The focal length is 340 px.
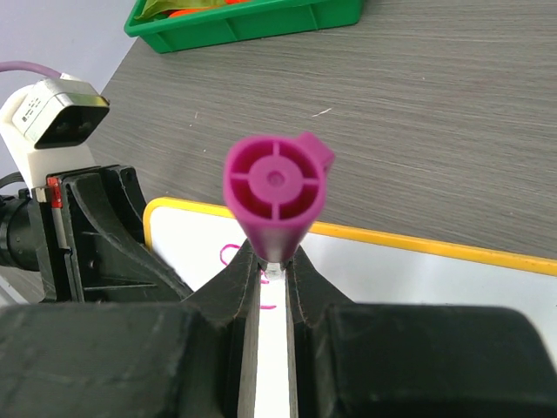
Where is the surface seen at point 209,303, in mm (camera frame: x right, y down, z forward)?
(-16, 22, 79)

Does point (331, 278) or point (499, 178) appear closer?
point (331, 278)

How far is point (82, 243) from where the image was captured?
22.3 centimetres

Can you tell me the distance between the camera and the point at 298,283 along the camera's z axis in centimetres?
9.4

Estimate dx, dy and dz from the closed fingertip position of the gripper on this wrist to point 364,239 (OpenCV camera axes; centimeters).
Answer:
(4.6, -0.3, 2.4)

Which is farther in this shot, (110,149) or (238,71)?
(110,149)

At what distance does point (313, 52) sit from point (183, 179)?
234 millimetres

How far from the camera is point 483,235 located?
0.934 ft

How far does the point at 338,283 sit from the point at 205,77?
41.3cm

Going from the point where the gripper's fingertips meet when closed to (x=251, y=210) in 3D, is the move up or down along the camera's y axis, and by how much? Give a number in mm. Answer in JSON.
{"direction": "up", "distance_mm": 18}

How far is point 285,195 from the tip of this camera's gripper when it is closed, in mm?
96

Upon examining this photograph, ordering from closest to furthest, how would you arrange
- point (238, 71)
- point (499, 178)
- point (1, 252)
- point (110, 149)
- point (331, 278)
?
point (331, 278) → point (1, 252) → point (499, 178) → point (238, 71) → point (110, 149)

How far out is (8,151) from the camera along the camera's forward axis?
53.5cm

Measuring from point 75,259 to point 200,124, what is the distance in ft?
0.94

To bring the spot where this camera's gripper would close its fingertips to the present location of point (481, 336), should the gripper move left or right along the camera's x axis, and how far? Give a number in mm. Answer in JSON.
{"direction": "right", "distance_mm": 22}

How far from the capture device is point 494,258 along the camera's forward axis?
14.8cm

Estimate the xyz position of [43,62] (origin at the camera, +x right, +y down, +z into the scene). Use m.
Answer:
(-0.379, -0.234, 0.539)

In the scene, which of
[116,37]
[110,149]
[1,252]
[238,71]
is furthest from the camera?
[116,37]

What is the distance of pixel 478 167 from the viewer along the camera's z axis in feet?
1.00

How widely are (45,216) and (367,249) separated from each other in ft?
0.66

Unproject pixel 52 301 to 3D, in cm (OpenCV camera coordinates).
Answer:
(-15.1, 6.2, 22.4)

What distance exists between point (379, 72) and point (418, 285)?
0.29 meters

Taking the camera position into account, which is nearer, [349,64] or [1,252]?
[1,252]

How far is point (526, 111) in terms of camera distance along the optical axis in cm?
30.8

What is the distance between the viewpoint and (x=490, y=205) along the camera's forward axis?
0.29m

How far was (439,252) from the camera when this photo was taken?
0.16 meters

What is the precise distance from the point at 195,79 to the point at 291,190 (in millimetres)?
504
